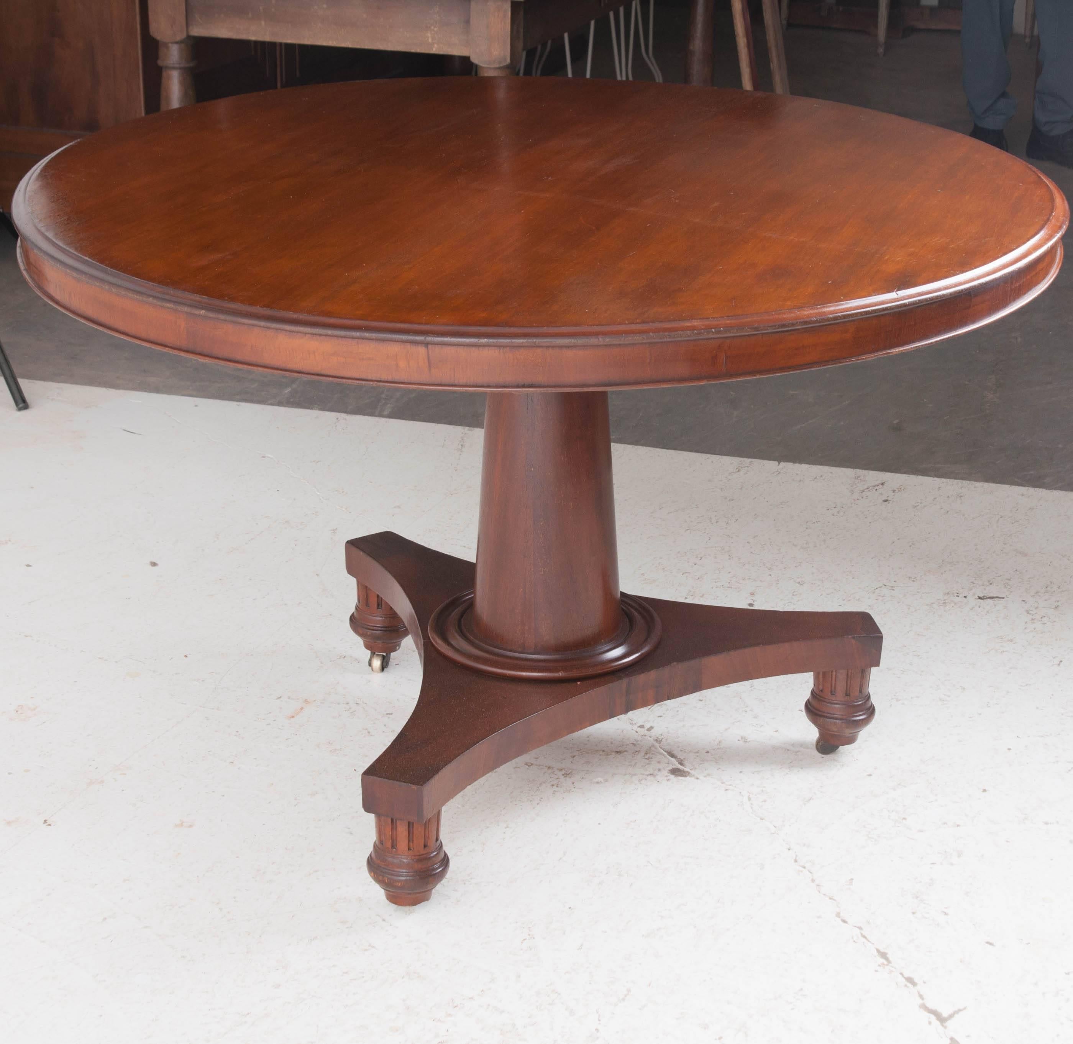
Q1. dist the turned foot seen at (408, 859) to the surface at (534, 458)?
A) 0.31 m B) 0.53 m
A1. B

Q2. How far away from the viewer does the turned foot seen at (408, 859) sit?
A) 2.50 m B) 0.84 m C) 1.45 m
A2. A

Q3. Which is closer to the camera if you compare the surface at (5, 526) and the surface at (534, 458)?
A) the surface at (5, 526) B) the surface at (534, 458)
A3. B

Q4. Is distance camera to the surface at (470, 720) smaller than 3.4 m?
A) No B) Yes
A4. B

